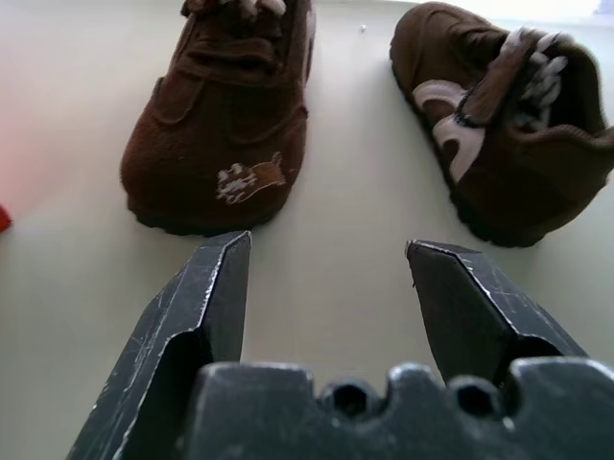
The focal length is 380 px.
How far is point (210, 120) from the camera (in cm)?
17.3
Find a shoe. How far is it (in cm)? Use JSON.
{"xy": [212, 162], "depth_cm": 17.3}
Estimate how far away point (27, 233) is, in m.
0.186
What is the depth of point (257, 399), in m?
0.054
